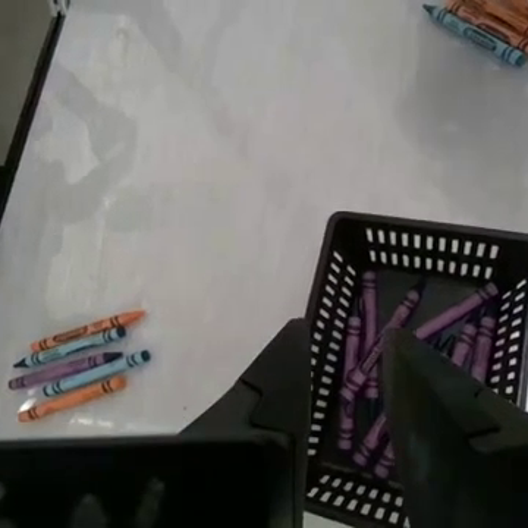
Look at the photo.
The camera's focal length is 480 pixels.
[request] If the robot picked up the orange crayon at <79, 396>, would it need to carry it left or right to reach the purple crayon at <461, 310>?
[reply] right
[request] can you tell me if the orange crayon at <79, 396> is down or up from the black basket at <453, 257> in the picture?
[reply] down
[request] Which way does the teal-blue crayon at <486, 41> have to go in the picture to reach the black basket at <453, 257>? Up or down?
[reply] down
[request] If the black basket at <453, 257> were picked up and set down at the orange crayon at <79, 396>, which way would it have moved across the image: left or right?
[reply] left
